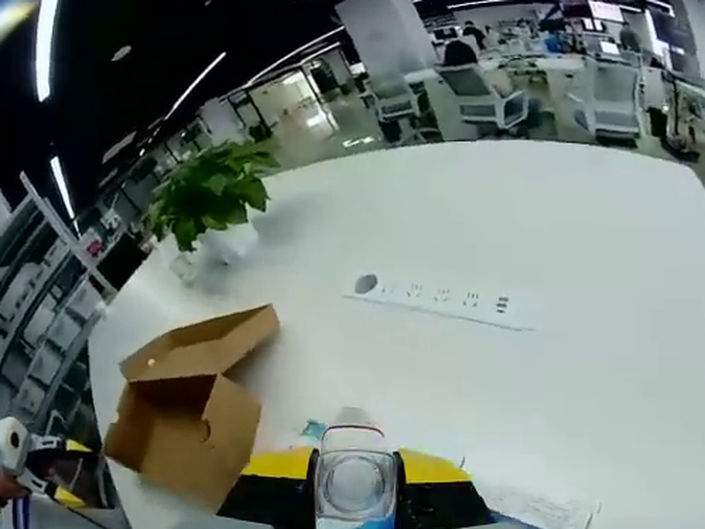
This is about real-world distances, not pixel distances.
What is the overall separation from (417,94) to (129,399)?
3.26 m

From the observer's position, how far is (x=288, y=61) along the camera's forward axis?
4827mm

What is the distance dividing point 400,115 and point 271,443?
128.33 inches

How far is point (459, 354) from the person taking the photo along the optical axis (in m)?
0.31

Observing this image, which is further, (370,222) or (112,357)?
(112,357)

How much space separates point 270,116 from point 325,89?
4.132ft

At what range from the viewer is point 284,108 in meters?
5.49

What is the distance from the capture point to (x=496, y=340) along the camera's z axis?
1.004 feet

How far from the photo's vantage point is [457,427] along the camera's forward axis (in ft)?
0.82

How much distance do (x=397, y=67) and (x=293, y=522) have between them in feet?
17.57

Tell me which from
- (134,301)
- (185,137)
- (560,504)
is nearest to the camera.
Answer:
(560,504)

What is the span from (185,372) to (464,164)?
0.72 metres

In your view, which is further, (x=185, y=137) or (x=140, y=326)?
(x=185, y=137)

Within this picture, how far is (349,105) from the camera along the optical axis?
480.1 centimetres

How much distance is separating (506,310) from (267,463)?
0.33m

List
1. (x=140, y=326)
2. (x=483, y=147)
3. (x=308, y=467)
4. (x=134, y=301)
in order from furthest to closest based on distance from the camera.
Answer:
(x=134, y=301), (x=140, y=326), (x=483, y=147), (x=308, y=467)

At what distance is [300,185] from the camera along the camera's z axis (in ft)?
3.35

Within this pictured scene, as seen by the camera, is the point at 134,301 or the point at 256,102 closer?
the point at 134,301

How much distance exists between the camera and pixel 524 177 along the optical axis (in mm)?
537

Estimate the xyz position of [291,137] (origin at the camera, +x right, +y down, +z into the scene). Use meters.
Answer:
(-1.222, -2.626, 5.665)

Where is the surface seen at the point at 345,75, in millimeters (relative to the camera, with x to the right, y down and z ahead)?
(-142, -3623, 4871)

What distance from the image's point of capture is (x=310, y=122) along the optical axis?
220.49 inches

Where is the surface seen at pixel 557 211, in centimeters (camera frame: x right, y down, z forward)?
(34.9, -10.6, 42.4)
